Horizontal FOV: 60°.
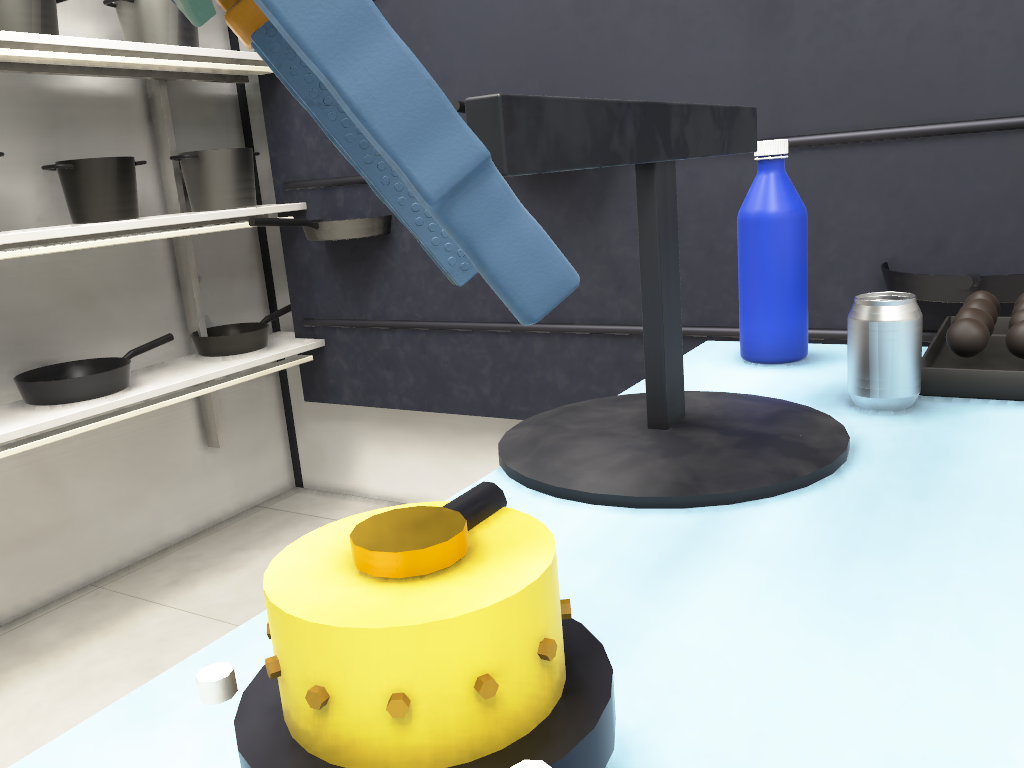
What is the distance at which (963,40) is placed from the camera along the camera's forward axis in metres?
1.628

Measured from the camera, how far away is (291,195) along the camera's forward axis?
2.566 metres

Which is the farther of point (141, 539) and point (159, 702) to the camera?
point (141, 539)

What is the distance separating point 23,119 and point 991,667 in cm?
241.6

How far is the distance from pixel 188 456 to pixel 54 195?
0.824m

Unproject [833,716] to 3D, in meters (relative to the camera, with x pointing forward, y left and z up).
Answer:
(0.340, -0.123, -0.127)

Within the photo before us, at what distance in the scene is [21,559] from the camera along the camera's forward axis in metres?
2.234

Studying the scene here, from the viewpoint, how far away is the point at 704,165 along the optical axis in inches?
75.95

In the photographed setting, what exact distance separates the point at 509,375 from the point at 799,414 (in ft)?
5.477

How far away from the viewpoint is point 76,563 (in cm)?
236.3

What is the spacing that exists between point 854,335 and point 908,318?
42 millimetres

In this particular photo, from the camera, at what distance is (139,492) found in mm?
2516

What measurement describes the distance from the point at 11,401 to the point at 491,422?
1230mm

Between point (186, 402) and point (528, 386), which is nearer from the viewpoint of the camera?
point (528, 386)

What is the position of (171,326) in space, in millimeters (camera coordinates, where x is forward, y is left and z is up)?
(2579, 989, 167)

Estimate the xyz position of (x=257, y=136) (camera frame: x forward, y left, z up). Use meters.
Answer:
(2.739, 0.785, 0.764)

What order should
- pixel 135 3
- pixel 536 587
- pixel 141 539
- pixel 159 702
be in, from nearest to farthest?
pixel 536 587 < pixel 159 702 < pixel 135 3 < pixel 141 539

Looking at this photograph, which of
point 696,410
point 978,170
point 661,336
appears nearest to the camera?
point 661,336

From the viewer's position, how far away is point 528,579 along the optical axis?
252mm

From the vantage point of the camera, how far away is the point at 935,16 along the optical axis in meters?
1.642

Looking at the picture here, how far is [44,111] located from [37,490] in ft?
3.134

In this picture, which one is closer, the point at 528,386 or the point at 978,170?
the point at 978,170

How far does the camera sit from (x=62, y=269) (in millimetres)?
2287
